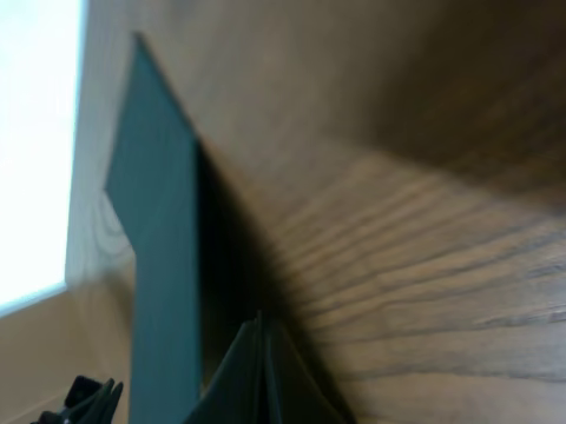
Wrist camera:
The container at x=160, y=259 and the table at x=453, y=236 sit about 195 mm from each other.
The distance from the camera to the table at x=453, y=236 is 114 mm.
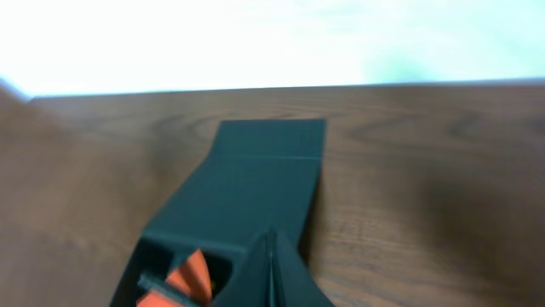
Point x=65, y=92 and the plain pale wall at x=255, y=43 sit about 593 mm from each other.
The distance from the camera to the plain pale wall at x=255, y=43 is 443 mm.
